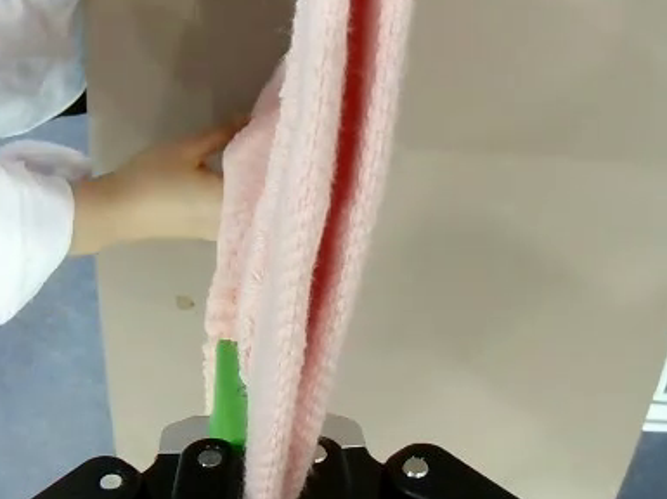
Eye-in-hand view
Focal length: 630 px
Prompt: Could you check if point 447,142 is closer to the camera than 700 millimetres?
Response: yes

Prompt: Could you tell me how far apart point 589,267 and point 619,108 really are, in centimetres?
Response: around 14.8 centimetres

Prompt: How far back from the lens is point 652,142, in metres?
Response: around 0.508 metres

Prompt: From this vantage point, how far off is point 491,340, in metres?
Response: around 0.596 metres

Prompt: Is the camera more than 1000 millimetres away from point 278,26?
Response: no

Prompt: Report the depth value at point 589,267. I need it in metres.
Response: around 0.556 metres

